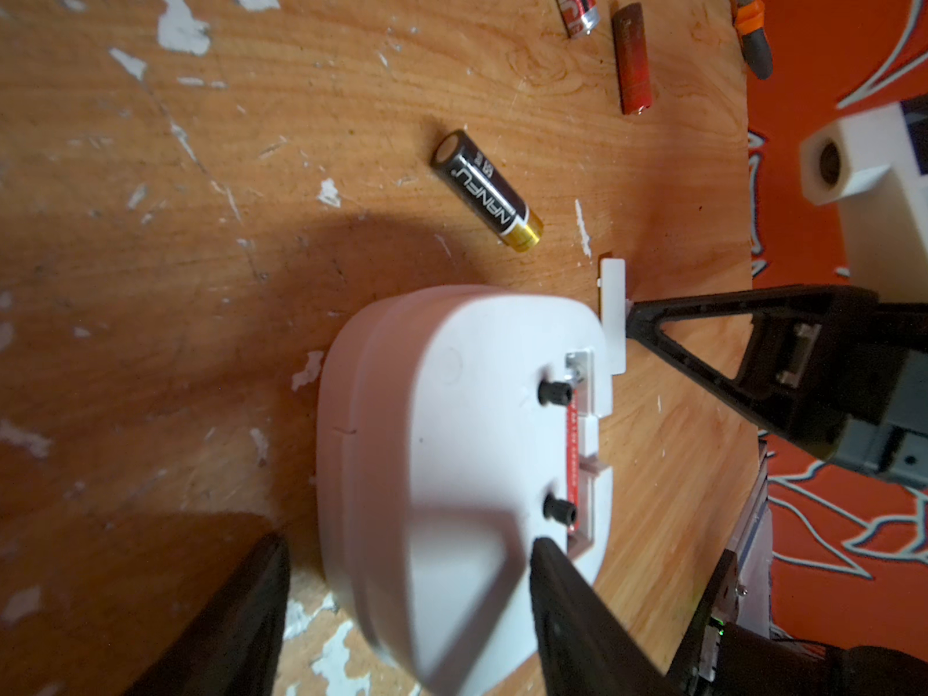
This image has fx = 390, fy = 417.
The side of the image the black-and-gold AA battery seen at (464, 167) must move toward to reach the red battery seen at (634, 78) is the right.
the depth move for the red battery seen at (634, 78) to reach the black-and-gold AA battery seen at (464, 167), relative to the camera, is closer
